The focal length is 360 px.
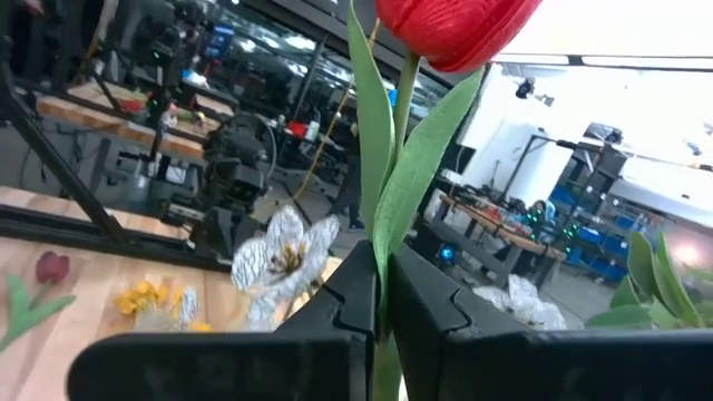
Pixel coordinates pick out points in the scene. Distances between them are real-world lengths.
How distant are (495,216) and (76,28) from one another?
3.538m

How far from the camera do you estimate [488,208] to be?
3.895 meters

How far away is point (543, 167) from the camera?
13.722ft

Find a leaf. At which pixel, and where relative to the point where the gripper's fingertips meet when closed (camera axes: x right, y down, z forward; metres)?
(386, 241), offset (-0.002, -0.007, -0.009)

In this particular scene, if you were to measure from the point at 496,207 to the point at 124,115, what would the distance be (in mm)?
3427

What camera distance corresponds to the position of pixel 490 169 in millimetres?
4442

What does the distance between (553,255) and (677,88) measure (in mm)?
2332

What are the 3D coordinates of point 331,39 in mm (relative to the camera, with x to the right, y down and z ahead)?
(-285, -1940, 4413)

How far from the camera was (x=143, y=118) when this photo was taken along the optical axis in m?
1.601

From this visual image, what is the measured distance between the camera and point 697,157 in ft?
12.370

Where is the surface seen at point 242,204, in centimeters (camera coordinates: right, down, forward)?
(-17.3, 1.0, 55.6)

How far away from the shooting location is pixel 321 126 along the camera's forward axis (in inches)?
182.33

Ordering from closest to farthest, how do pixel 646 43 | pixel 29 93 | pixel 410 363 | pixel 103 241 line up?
pixel 410 363 < pixel 103 241 < pixel 29 93 < pixel 646 43

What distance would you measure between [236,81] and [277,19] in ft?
2.836

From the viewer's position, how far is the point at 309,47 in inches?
171.54

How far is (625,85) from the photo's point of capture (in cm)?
400.1

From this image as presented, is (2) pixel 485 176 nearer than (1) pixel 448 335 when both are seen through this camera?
No

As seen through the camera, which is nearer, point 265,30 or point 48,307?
point 48,307
